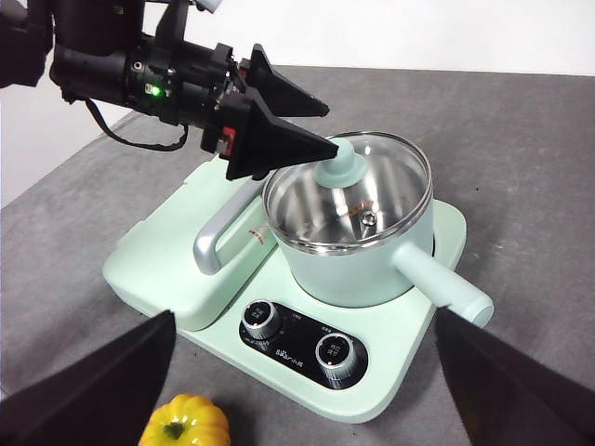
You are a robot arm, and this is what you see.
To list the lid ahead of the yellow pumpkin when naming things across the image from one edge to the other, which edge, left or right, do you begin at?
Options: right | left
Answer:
right
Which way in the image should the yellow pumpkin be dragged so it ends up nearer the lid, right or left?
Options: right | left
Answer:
right
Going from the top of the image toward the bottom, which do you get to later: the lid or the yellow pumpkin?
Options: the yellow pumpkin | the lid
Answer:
the yellow pumpkin
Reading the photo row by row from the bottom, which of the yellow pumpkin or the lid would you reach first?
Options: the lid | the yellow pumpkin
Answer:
the yellow pumpkin
